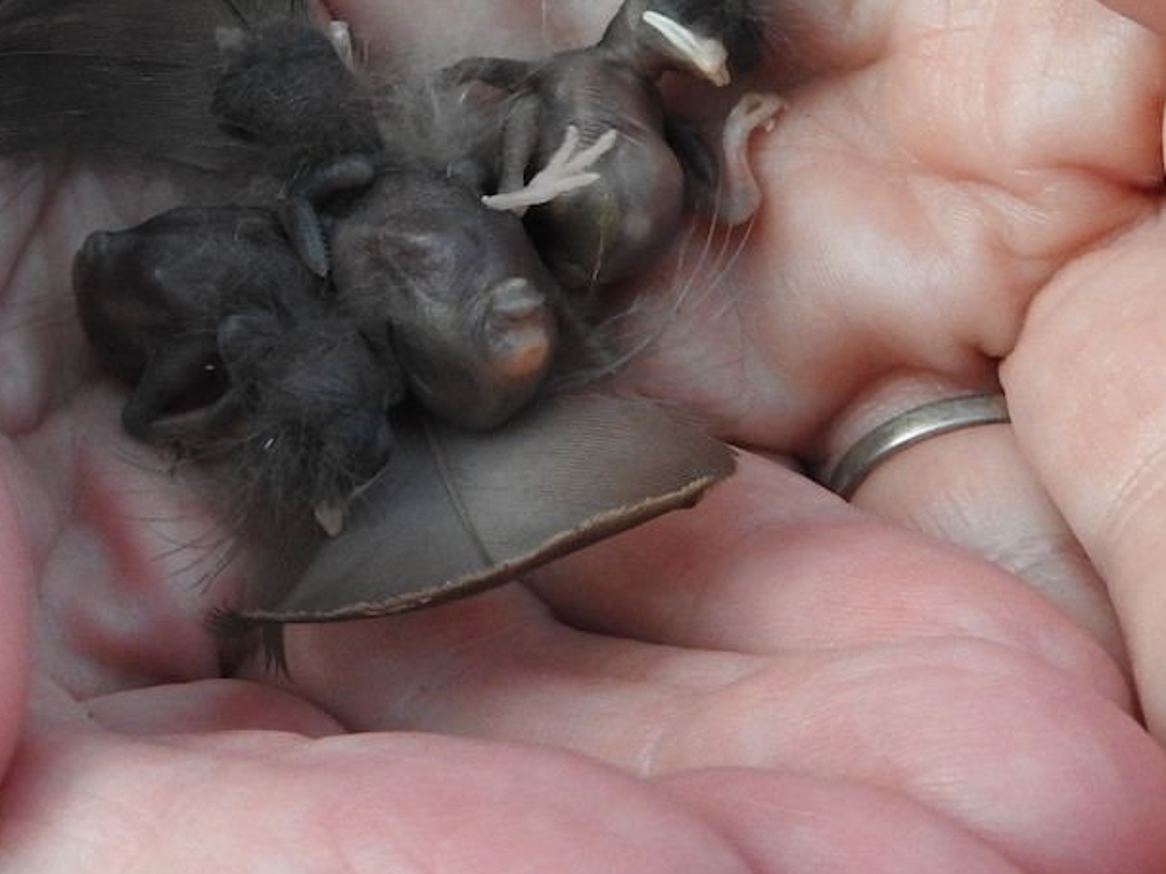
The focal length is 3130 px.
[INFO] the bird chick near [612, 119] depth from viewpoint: 8 inches
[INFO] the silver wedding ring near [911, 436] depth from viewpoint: 8 inches
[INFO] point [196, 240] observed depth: 8 inches
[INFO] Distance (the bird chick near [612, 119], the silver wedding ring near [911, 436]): 1 inch
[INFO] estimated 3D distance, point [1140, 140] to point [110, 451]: 3 inches
